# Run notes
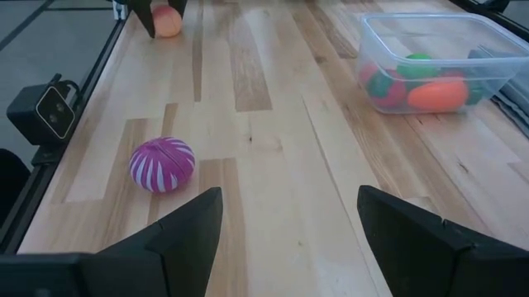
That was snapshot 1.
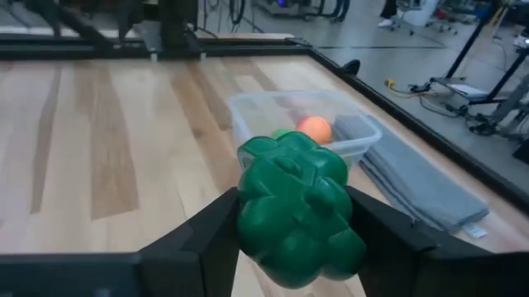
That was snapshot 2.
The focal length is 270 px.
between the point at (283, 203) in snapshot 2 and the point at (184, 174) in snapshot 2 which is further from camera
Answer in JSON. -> {"result": "point at (184, 174) in snapshot 2"}
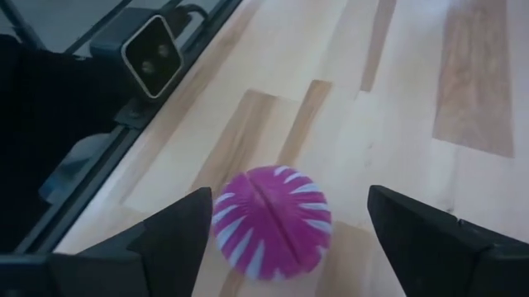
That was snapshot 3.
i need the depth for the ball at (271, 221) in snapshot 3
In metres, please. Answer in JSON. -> {"result_m": 0.107}
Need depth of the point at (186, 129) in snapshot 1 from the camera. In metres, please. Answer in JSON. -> {"result_m": 0.311}
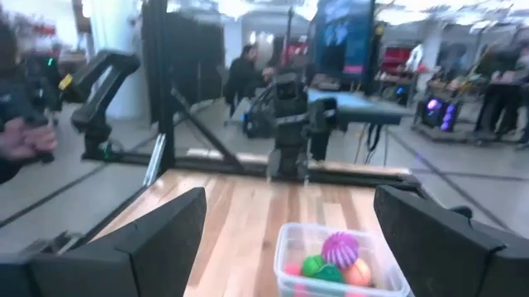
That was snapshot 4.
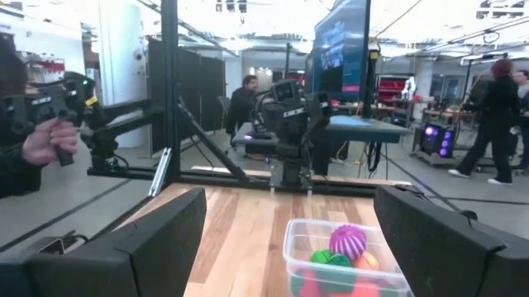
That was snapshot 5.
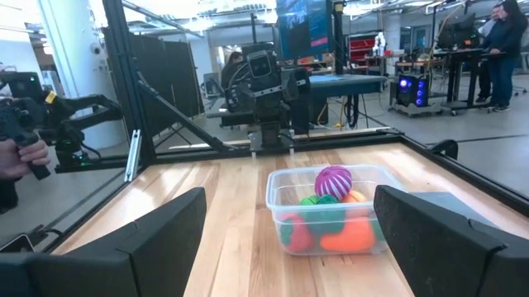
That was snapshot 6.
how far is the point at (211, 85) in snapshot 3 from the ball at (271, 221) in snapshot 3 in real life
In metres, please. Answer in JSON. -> {"result_m": 0.137}
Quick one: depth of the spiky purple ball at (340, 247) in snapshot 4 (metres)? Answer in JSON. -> {"result_m": 0.387}
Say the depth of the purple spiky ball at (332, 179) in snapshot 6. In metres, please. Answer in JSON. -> {"result_m": 0.372}
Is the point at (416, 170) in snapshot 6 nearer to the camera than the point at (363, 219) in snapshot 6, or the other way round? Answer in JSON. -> {"result": "point at (363, 219) in snapshot 6"}
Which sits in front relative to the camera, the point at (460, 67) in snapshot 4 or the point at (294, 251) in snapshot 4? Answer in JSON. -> {"result": "point at (294, 251) in snapshot 4"}
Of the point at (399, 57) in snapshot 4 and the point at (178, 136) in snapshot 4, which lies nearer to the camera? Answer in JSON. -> {"result": "point at (178, 136) in snapshot 4"}
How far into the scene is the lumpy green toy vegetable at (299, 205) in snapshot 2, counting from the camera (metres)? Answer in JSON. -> {"result_m": 0.080}
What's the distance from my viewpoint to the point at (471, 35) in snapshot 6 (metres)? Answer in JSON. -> {"result_m": 3.656}
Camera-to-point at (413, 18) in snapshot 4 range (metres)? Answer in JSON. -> {"result_m": 4.156}
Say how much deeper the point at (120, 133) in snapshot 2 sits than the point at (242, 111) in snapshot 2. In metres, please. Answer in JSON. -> {"result_m": 0.053}
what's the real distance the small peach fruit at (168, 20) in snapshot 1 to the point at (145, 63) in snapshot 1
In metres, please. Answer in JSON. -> {"result_m": 0.091}
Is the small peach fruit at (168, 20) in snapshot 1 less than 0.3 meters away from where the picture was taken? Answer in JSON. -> {"result": false}
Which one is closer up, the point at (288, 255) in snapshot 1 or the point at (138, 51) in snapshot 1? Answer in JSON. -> {"result": "point at (288, 255) in snapshot 1"}
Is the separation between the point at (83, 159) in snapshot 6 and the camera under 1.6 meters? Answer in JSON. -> {"result": true}
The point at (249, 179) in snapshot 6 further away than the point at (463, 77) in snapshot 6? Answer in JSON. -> {"result": false}
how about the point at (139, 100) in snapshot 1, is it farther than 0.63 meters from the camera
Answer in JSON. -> {"result": false}
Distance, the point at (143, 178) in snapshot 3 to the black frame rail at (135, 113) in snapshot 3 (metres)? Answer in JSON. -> {"result_m": 0.053}
